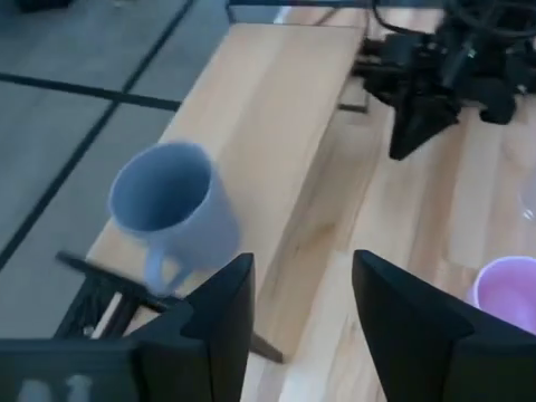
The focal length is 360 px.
Operator: Checking alignment with the pink mug near (524, 292): does the arm go left or right?
Robot: Right
Operator: Is the gripper currently to the right of the blue-grey mug near (169, 201), so that it must move left? True or false?
Robot: True
Operator: how far in front of the tool tip is the pink mug near (524, 292), along the approach
Report lengths in centimetres.
Robot: 22.1 cm
Operator: How far does the blue-grey mug near (169, 201) lie from the point of view of this shot in centimetres?
Robot: 33.8 cm
Operator: wrist camera vertical offset from the tool axis to the pink mug near (524, 292)
Report lengths in centimetres.
Robot: Down 15.5 cm
